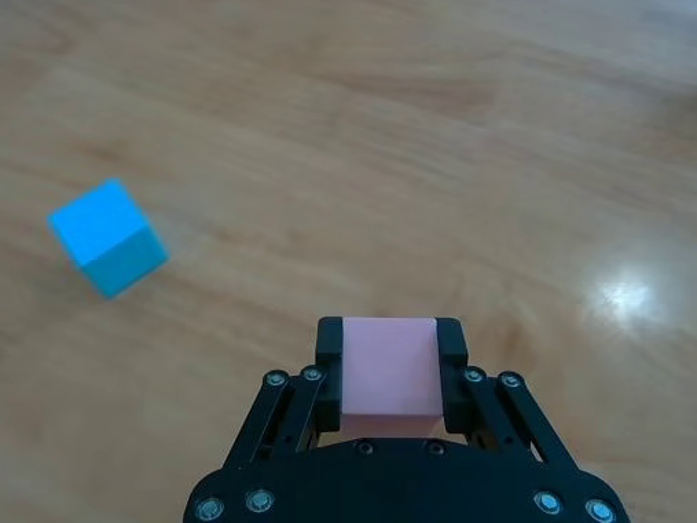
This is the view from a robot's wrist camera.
width of the light blue cube at (109,238)? 30 mm
What's the range from the camera to the pink block at (391,353)? 162 mm
